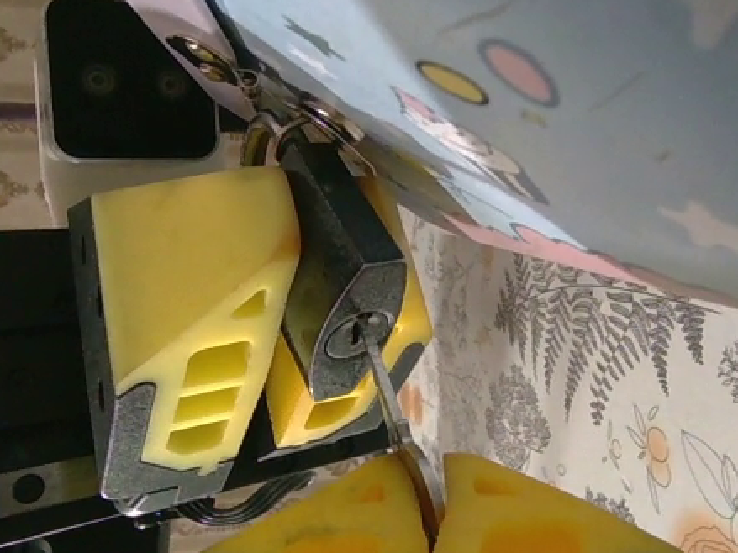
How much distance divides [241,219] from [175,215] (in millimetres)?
12

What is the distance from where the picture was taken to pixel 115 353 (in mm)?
104

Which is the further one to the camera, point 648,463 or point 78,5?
point 648,463

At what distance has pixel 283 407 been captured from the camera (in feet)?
0.43

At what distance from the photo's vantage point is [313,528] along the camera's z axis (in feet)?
0.24

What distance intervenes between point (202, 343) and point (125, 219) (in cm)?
2.4

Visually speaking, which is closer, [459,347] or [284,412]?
[284,412]

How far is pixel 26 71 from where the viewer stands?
25.99 inches

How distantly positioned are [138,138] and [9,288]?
1.92 inches

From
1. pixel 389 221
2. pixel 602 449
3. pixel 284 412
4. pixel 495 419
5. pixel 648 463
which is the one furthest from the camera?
pixel 495 419

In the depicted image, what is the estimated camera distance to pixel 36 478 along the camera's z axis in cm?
14.9

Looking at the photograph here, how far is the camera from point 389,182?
0.11 meters

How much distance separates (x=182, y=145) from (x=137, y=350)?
0.301 feet

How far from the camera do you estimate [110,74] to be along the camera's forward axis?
169mm

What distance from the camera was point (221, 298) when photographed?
0.325 feet

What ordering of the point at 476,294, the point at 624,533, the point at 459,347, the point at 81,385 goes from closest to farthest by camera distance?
the point at 624,533
the point at 81,385
the point at 476,294
the point at 459,347

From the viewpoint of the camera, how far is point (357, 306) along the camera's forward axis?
97 millimetres

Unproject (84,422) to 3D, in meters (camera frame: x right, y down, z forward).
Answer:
(-0.064, 0.033, 0.155)

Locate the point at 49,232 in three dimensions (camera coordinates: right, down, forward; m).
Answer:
(-0.074, -0.010, 0.158)

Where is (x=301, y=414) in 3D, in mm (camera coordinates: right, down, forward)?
(-13, 27, 131)

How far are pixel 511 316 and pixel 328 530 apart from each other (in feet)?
0.79

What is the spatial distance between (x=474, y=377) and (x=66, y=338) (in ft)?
0.80

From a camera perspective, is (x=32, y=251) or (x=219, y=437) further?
(x=32, y=251)
